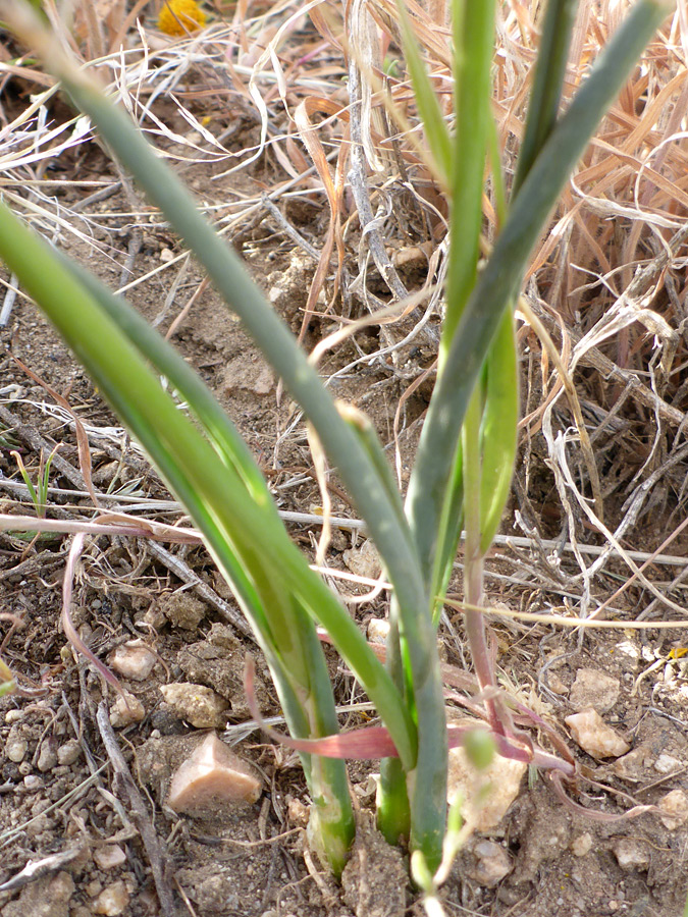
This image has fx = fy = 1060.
Which sits further from the lens, the pink angular stone at <213, 780> or the green plant stem at <331, 441>?
the pink angular stone
The spot at <16, 705> farther than the narrow grass-like leaf at <498, 430> by? Roughly is fine.
9 centimetres
Check: the spot at <86, 735> nearer than 66 centimetres to camera? (yes/no)
yes
the small pebble at <488, 777> further than 18 centimetres from cam
(yes/no)
yes
Estimate the camera's range to the spot at <114, 773>. Roughly is fine.
29 centimetres
How far is the spot at <102, 677> from where the picture was taken? Roughly is fine.
31 centimetres
